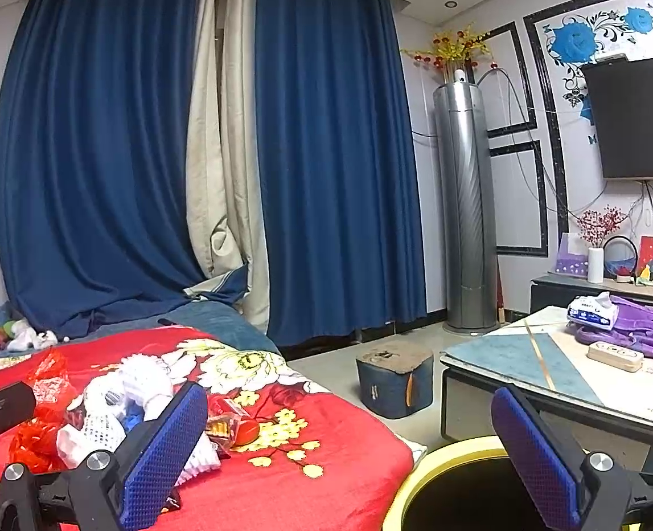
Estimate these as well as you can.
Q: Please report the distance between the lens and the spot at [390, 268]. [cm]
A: ~234.1 centimetres
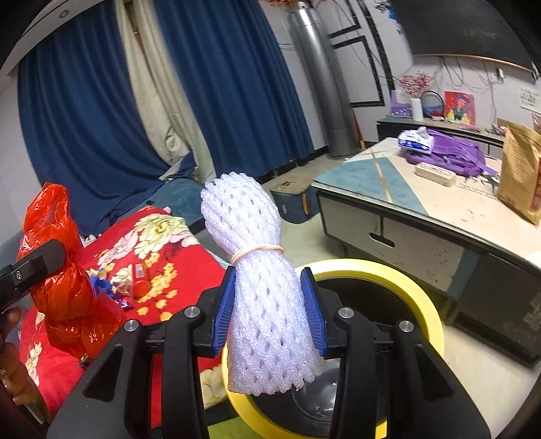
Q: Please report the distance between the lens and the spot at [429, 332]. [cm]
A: ~16.1 centimetres
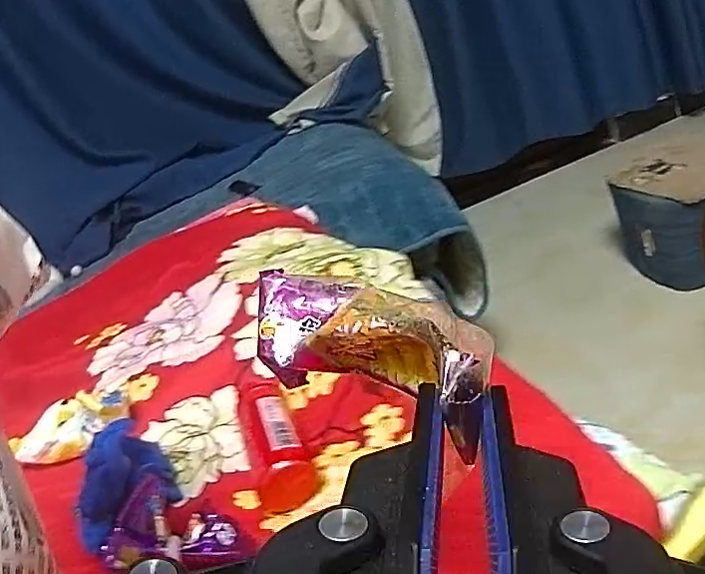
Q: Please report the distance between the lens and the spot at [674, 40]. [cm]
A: ~178.5 centimetres
